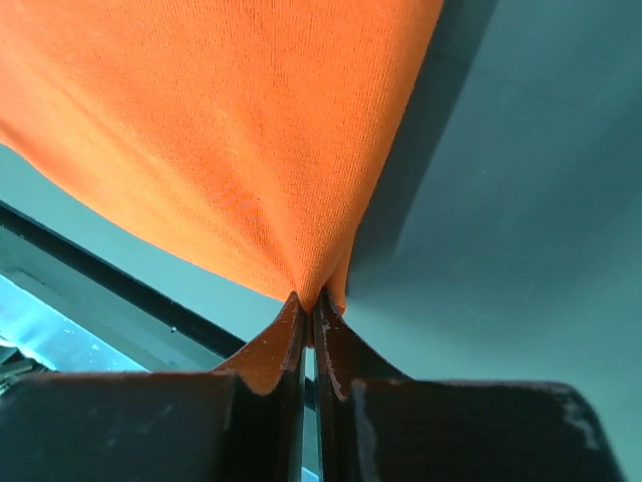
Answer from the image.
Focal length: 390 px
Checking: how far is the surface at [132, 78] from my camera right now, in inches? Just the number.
4.4
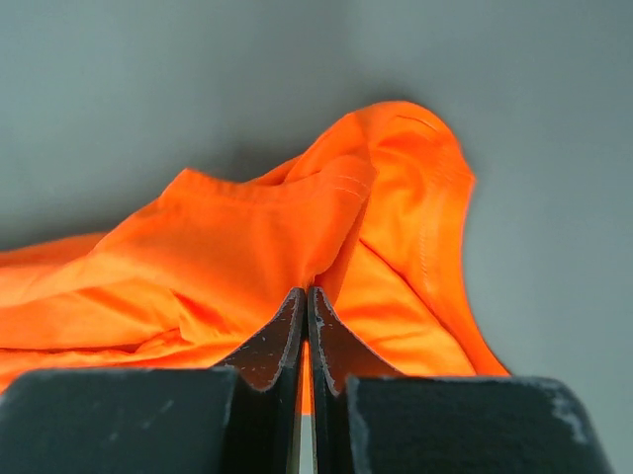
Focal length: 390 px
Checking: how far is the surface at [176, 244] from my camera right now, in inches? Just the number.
10.7
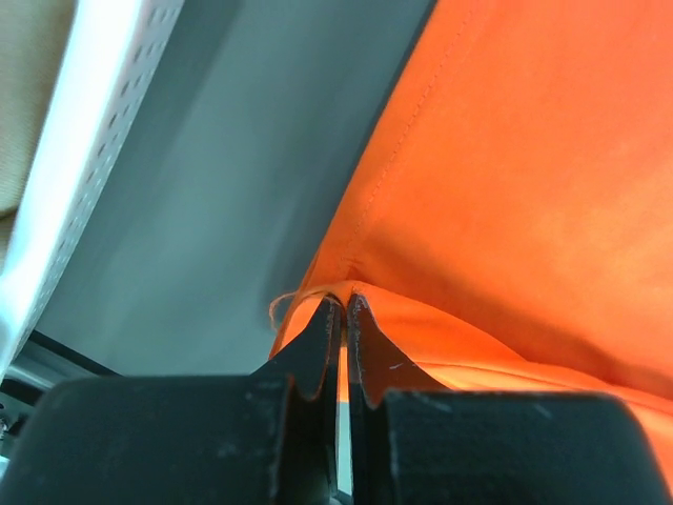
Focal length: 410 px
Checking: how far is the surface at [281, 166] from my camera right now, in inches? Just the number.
6.7
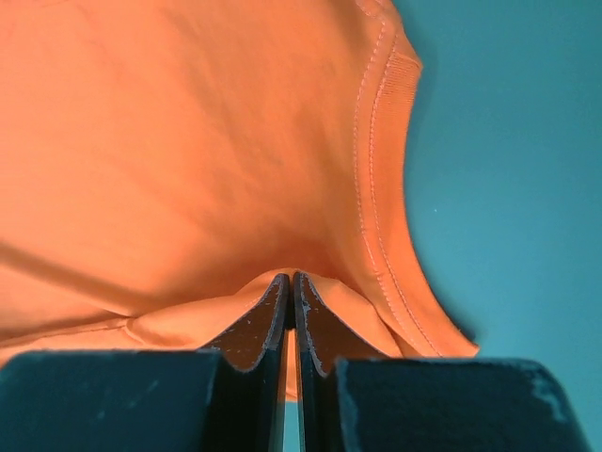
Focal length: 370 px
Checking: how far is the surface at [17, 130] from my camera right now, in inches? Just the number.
9.6
